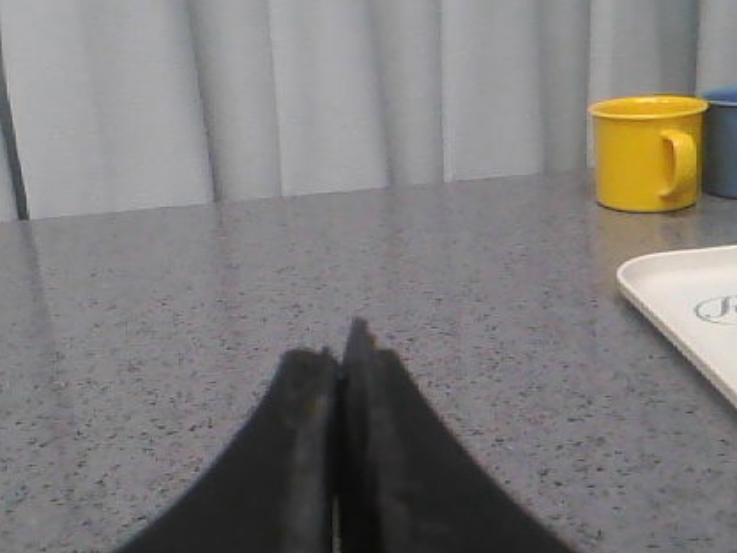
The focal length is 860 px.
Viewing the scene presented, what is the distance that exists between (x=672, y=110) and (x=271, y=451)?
1.904ft

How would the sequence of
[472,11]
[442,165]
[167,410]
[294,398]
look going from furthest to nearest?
[442,165] > [472,11] > [167,410] > [294,398]

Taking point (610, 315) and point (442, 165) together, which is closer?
point (610, 315)

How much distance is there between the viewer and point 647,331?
0.410 meters

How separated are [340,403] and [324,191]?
605 mm

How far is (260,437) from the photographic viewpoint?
9.4 centimetres

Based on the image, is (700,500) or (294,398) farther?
(700,500)

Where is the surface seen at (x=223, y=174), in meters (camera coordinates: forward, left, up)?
(0.712, 0.120, 0.085)

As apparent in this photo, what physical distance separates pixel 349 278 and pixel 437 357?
12.6 cm

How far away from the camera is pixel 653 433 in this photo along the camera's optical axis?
32.6cm

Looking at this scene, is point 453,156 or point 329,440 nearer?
point 329,440

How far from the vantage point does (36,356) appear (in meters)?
0.442

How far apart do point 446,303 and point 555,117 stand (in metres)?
0.313

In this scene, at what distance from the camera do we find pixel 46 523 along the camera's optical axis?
30.4 cm

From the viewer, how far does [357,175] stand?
70.7 cm

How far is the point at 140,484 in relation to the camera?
0.322 metres

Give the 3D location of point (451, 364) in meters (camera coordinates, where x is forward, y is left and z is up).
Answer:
(0.393, -0.037, -0.039)

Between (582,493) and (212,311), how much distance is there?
24.6cm

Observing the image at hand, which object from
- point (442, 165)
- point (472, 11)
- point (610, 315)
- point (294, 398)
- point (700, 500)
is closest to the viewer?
point (294, 398)

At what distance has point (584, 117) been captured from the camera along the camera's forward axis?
2.366 feet

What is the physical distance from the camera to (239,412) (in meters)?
0.367

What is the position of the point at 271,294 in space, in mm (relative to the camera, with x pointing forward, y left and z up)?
(498, 56, -10)

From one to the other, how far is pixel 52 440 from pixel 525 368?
201 mm
